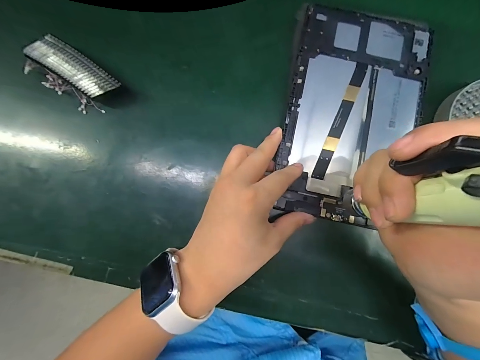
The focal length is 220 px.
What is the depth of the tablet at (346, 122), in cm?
24.3
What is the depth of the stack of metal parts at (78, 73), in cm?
23.9
